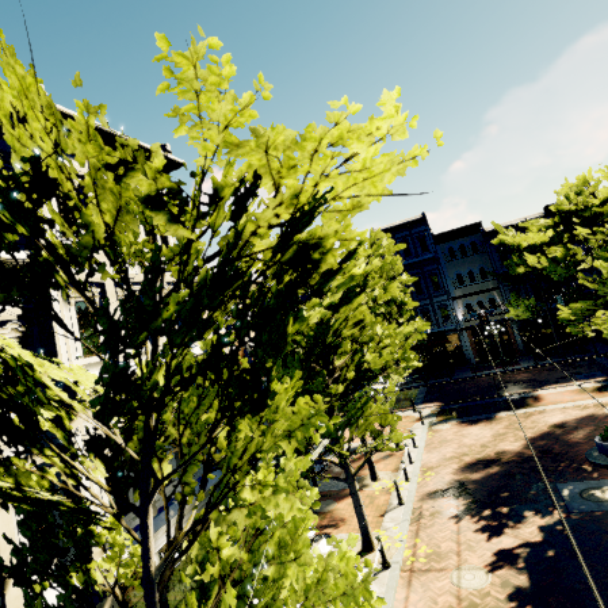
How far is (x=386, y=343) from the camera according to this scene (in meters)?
15.3

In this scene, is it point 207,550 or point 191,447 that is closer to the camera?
point 191,447

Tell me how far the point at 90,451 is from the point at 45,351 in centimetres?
342

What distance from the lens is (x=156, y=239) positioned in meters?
13.9

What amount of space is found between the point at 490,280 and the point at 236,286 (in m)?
38.9

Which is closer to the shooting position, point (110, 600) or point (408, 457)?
point (110, 600)

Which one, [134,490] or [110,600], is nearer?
[134,490]

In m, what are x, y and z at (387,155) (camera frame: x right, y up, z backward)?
(1.01, 1.84, -5.20)

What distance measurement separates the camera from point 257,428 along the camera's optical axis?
7197mm

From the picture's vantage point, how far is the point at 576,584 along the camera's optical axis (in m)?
11.7

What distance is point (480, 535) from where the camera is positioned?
1457cm

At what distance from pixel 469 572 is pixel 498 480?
5807mm

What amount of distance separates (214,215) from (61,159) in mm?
1949

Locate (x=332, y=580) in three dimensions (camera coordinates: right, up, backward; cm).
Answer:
(35, -365, -630)

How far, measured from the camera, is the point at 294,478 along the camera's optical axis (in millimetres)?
7771

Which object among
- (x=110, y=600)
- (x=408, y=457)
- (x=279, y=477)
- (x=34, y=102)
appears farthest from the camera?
(x=408, y=457)

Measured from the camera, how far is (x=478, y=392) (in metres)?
31.6

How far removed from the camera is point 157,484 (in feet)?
19.5

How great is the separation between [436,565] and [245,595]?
855cm

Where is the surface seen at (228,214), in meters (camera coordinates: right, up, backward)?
(-0.87, 1.03, -4.77)

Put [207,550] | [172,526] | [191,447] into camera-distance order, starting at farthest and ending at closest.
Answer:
[172,526] > [207,550] > [191,447]

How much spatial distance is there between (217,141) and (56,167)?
7.89ft

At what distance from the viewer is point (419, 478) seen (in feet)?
64.6
